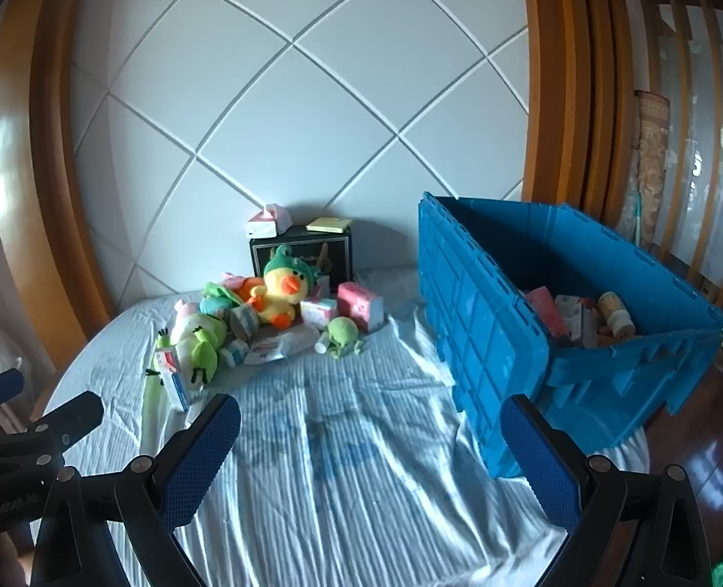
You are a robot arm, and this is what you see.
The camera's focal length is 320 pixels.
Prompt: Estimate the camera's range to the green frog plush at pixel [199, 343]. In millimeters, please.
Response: 573 millimeters

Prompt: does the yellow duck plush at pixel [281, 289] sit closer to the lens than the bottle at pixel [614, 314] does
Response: no

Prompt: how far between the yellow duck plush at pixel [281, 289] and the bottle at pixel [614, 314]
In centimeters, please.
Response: 70.2 centimeters

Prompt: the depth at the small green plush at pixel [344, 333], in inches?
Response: 27.3 inches

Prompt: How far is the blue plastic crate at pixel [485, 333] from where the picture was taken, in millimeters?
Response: 333 millimeters

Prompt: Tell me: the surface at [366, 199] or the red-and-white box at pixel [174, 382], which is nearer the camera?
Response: the red-and-white box at pixel [174, 382]

